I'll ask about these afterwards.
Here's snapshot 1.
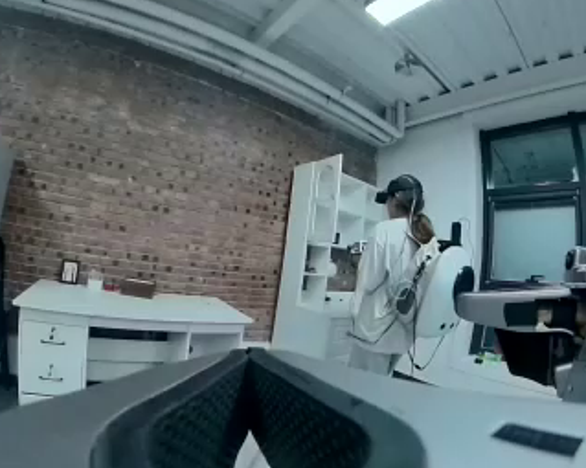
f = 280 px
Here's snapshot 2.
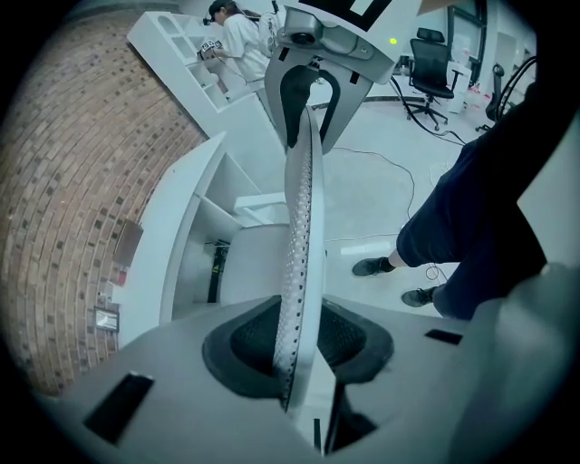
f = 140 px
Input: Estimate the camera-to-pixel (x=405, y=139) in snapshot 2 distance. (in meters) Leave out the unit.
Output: 1.02
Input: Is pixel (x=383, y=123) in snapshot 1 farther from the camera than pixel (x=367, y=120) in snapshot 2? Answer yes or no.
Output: Yes.
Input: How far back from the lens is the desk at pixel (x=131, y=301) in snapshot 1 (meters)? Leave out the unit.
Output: 1.33
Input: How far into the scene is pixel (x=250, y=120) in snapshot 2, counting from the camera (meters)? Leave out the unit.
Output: 0.95
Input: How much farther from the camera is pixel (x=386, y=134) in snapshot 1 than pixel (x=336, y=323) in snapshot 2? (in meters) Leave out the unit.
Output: 2.71
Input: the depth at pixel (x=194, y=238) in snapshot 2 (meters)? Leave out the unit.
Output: 0.84
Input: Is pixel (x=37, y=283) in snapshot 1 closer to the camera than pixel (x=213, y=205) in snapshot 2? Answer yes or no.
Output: No.
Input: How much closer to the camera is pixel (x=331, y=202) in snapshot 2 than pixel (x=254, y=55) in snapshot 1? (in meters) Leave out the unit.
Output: 0.68
